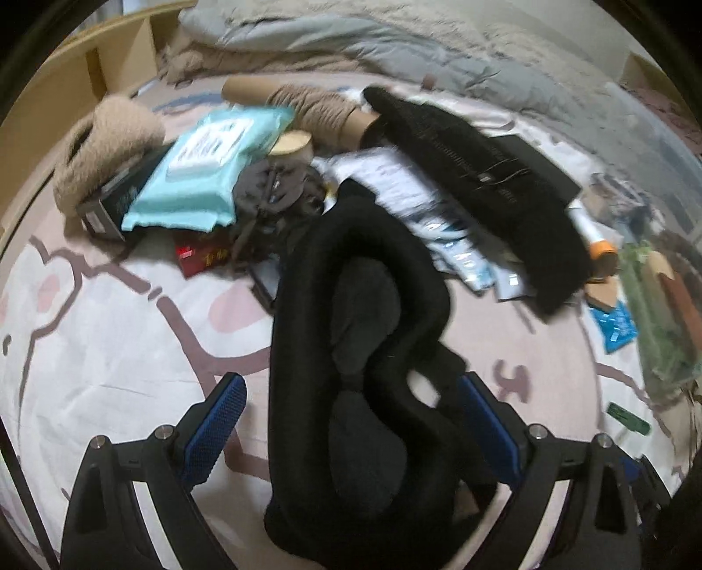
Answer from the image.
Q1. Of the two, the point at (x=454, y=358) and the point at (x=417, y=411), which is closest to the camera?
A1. point at (x=417, y=411)

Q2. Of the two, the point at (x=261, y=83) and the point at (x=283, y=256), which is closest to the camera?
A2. point at (x=283, y=256)

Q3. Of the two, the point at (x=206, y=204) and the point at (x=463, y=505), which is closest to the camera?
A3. point at (x=463, y=505)

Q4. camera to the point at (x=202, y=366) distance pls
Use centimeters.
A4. 12.9

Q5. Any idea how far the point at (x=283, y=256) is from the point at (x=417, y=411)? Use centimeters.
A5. 10.8

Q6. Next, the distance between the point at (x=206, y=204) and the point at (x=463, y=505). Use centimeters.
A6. 22.7

